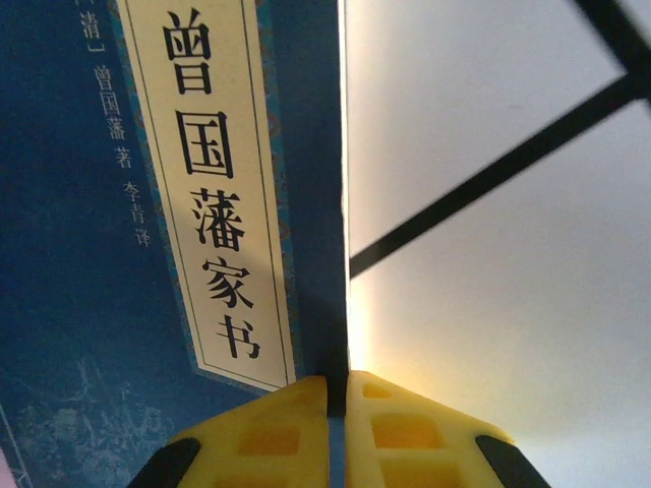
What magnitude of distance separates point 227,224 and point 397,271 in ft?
0.12

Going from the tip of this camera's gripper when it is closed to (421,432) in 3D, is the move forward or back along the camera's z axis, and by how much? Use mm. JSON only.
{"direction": "back", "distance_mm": 23}

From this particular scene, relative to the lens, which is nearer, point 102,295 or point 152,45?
point 152,45

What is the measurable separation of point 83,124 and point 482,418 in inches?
4.19

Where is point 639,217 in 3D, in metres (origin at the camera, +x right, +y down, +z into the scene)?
(0.046, -0.005, 0.059)

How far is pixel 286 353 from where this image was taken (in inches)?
3.51

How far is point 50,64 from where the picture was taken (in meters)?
0.08

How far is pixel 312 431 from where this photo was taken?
0.07m

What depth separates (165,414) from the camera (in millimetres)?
114

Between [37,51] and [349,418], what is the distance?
0.311 ft

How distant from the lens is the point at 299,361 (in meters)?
0.09

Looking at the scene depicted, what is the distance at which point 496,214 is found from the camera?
0.07m

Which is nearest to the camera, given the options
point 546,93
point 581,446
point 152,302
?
point 546,93

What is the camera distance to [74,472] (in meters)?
0.14

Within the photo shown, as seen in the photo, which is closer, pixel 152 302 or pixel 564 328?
pixel 564 328

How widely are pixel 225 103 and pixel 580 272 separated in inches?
2.62

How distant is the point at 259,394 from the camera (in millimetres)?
98

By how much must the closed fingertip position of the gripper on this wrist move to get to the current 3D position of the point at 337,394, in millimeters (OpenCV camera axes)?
(1, -2, -3)

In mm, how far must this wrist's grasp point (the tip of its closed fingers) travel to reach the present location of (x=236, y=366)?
24

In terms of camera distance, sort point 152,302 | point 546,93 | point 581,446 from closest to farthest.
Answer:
point 546,93 → point 581,446 → point 152,302

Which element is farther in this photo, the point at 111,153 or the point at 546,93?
the point at 111,153

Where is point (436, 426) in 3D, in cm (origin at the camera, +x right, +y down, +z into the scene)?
(1.9, 3.0, 6.7)

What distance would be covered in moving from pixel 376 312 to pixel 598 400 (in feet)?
0.14

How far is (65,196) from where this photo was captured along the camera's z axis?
0.314ft

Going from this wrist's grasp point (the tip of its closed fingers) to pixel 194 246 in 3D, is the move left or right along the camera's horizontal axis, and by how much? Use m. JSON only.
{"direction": "left", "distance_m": 0.030}

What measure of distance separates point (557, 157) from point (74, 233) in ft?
0.35

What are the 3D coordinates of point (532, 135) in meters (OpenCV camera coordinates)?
(0.031, -0.017, 0.060)
